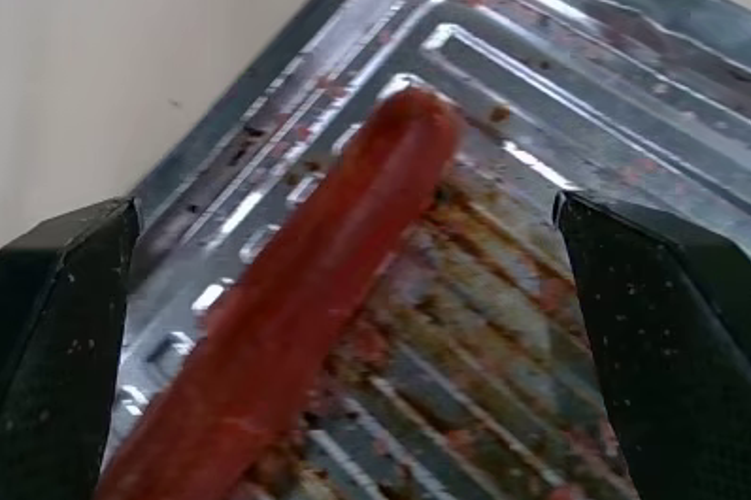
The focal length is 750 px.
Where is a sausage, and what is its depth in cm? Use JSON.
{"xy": [272, 319], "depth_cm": 13.3}
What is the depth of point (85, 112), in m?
0.181
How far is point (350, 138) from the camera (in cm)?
14.8
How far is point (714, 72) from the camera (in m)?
0.133
